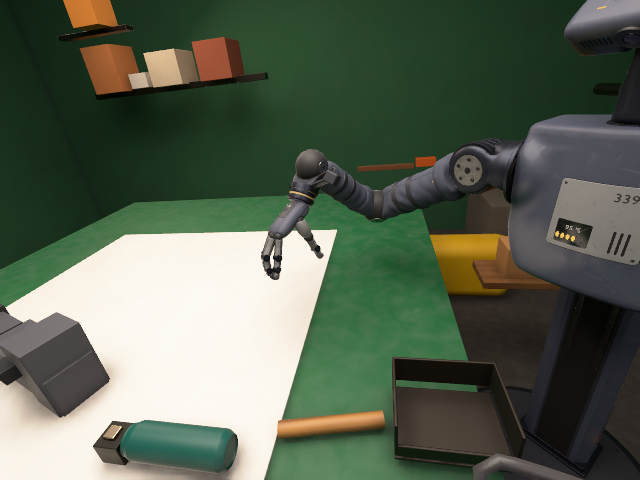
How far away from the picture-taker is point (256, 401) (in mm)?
607

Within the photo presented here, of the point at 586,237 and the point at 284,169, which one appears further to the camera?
the point at 284,169

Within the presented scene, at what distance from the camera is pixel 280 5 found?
7.643 ft

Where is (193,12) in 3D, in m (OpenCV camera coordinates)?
(-0.972, -1.749, 2.446)

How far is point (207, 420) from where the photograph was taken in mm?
582

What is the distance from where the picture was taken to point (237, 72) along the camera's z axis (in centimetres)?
208.6

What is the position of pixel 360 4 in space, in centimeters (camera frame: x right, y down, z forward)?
(28.6, -166.2, 224.6)

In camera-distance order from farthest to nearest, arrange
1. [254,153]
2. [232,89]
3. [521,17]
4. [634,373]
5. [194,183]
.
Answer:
[194,183]
[254,153]
[232,89]
[521,17]
[634,373]

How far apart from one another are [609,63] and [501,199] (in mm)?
1263

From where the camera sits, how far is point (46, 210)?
2921 mm

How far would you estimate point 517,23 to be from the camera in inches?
84.47

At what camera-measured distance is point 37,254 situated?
1397 millimetres

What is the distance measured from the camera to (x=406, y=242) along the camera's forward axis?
1.140 metres

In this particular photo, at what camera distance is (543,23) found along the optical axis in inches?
83.57

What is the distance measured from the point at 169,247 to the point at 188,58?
5.054 feet

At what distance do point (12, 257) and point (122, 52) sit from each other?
1.931 meters

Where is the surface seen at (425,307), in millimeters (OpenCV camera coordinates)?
(269, 172, 812)

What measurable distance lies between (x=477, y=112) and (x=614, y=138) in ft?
7.417

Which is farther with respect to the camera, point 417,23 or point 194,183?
point 194,183

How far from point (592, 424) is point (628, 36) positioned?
0.875 m

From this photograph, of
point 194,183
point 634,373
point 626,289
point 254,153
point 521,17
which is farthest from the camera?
point 194,183

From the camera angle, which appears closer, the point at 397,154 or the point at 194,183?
the point at 397,154

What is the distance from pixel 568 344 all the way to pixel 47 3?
13.162 ft
